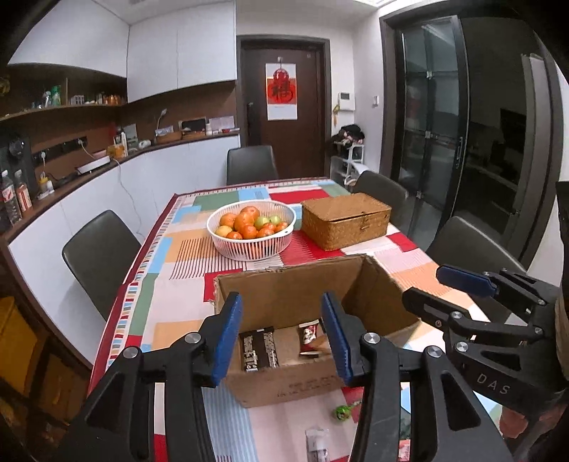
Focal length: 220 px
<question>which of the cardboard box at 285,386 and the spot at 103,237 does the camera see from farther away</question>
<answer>The spot at 103,237.</answer>
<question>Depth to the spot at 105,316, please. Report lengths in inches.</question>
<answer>22in.</answer>
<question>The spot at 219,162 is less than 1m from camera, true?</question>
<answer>No.</answer>
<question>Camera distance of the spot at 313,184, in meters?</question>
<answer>1.11m.</answer>
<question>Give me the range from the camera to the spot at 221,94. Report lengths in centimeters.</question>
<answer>170cm.</answer>
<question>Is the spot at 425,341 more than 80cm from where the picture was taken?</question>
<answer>No.</answer>
